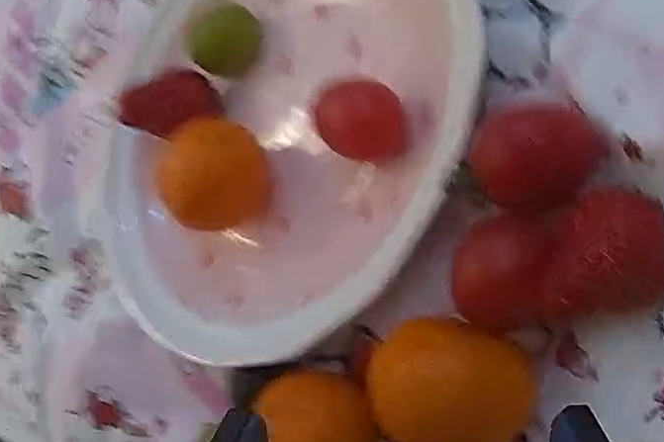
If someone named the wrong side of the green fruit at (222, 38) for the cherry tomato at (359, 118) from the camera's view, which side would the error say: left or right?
left
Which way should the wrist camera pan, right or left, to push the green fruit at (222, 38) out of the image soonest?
right
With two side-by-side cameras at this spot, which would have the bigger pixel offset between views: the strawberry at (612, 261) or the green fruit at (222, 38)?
the strawberry
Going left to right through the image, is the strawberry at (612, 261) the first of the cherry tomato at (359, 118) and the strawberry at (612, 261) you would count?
no
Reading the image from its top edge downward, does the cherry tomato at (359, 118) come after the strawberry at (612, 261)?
no
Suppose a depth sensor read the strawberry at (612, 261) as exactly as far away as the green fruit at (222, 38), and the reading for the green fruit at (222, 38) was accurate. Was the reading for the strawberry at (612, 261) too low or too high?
too high
